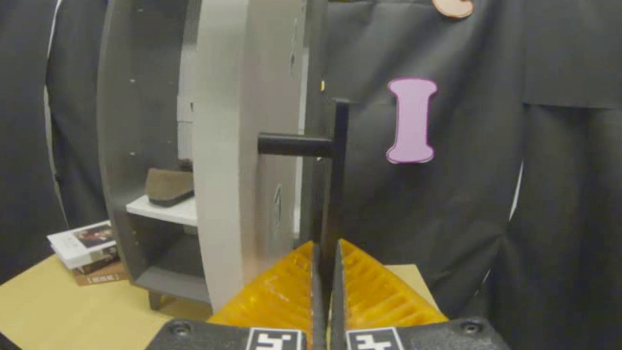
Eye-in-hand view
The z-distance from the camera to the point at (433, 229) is 1010 millimetres.
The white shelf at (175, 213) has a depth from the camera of 543 millimetres.
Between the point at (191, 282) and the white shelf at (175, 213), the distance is 213 millimetres.
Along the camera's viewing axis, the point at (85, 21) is 789 millimetres out.
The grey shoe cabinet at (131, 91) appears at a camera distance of 526 millimetres.
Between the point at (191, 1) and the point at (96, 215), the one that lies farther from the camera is the point at (96, 215).
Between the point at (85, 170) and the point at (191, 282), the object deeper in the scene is the point at (85, 170).
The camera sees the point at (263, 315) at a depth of 91 millimetres.
